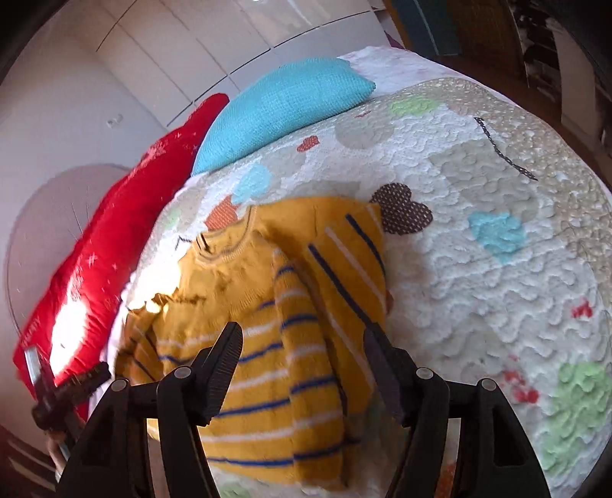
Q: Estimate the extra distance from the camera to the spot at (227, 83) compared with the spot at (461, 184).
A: about 49 inches
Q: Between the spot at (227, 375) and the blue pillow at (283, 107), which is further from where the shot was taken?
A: the blue pillow at (283, 107)
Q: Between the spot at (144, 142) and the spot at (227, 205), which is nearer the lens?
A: the spot at (227, 205)
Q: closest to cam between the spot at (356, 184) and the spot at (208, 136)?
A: the spot at (356, 184)
